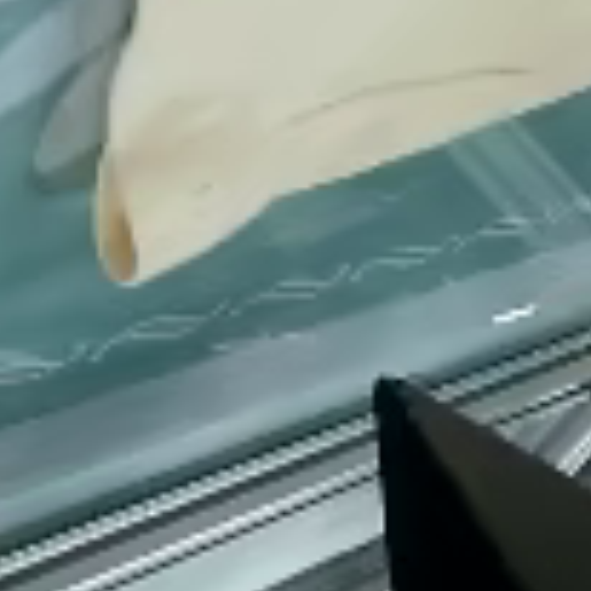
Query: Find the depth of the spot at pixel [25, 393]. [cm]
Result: 27.7 cm
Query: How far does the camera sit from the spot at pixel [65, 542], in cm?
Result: 34.5 cm
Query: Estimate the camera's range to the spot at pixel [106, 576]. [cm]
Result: 36.2 cm
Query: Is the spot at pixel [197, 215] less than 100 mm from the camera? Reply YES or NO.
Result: NO
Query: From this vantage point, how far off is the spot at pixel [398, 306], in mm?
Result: 356 mm
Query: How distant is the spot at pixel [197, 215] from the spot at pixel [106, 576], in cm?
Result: 13.5 cm
